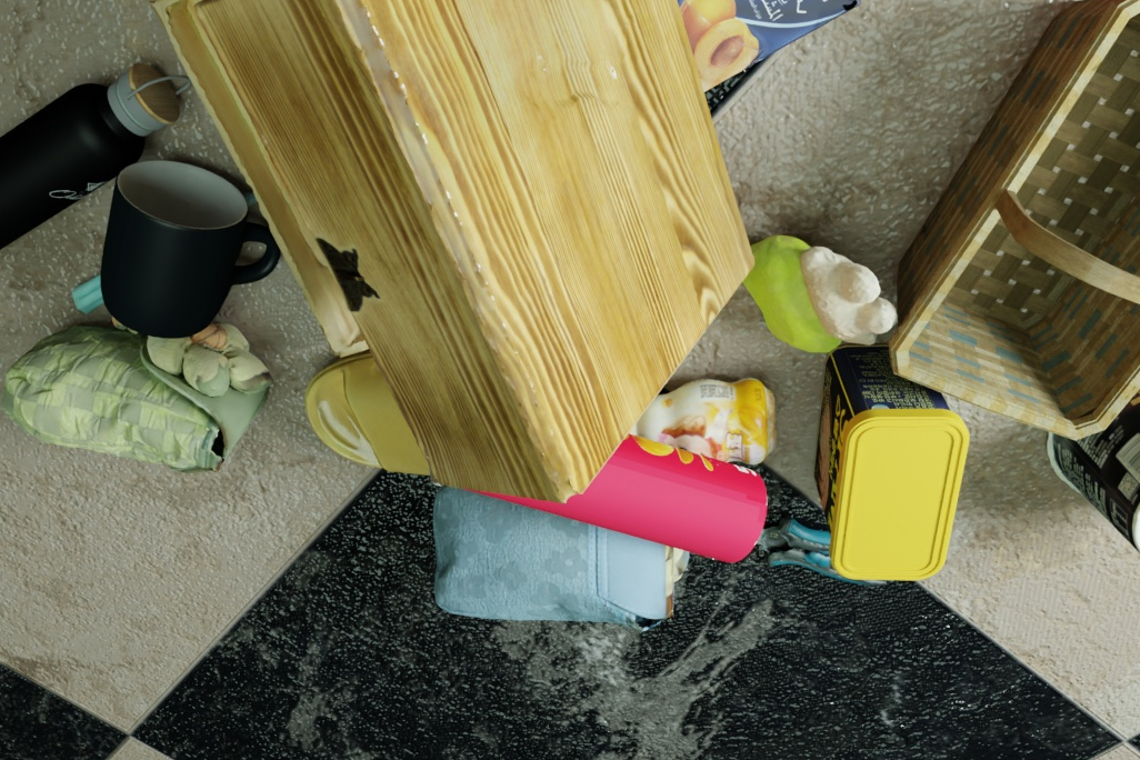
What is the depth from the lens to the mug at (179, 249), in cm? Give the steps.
Edge pixels: (103, 249), (279, 250)
Real size parallel to the image plane ≈ 12.2 cm
Size in pixels = √((279 − 103)² + (250 − 249)²) = 176 px
Focal length ≈ 1020 px
Depth = focal length × real size / size in pixels = 1020 × 12.2 / 176 = 70.7 cm
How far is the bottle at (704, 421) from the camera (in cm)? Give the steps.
Edge pixels: (636, 424), (775, 424)
Real size parallel to the image plane ≈ 10.2 cm
Size in pixels = 775 − 636 = 139 px
Depth = focal length × real size / size in pixels = 1020 × 10.2 / 139 = 74.8 cm
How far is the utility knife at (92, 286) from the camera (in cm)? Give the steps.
Edge pixels: (74, 305), (250, 192)
Real size parallel to the image plane ≈ 15.3 cm
Size in pixels = √((250 − 74)² + (305 − 192)²) = 209 px
Depth = focal length × real size / size in pixels = 1020 × 15.3 / 209 = 74.7 cm
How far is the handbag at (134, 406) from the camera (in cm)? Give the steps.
Edge pixels: (9, 368), (253, 420)
Real size parallel to the image plane ≈ 18.2 cm
Size in pixels = √((253 − 9)² + (420 − 368)²) = 249 px
Depth = focal length × real size / size in pixels = 1020 × 18.2 / 249 = 74.6 cm
